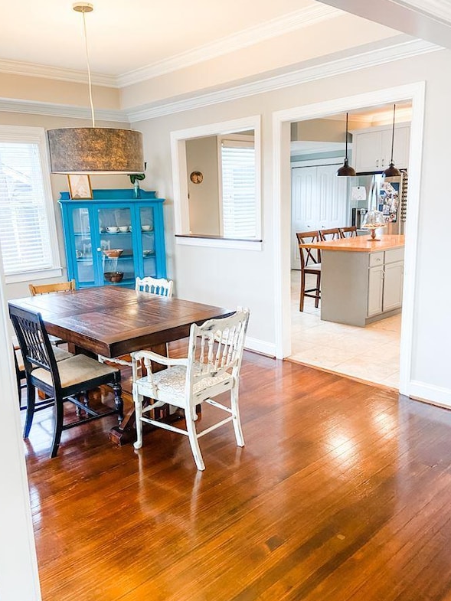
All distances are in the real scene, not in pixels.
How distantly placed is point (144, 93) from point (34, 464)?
3752 mm

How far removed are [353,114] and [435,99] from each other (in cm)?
467

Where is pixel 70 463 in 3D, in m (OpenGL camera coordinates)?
(-0.93, -0.98, -2.79)

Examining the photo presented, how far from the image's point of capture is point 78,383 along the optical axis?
293 centimetres

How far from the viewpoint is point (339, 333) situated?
17.4 ft

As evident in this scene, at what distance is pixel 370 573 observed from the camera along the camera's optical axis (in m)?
1.92

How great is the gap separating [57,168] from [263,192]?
2.00 meters

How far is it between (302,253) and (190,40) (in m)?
3.02

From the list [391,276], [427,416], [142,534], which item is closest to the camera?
[142,534]

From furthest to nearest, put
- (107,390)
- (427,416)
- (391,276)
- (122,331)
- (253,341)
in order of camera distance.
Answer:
(391,276) > (253,341) > (107,390) > (427,416) > (122,331)

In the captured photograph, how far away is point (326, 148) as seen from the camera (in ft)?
27.3

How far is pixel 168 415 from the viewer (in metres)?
3.24

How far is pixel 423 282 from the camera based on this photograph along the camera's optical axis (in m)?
3.37

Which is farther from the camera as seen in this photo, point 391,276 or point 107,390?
point 391,276

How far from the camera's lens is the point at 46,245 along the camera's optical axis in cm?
513

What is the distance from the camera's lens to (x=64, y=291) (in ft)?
13.4

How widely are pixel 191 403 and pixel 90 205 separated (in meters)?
3.19

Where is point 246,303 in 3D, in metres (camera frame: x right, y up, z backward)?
(0.22, -0.03, -4.78)

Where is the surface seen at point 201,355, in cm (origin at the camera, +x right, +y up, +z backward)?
(-13, -29, -249)

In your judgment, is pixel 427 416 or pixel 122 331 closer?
pixel 122 331

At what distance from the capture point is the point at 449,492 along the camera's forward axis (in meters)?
2.43

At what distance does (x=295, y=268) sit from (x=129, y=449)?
6912mm

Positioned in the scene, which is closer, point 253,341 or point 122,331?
point 122,331
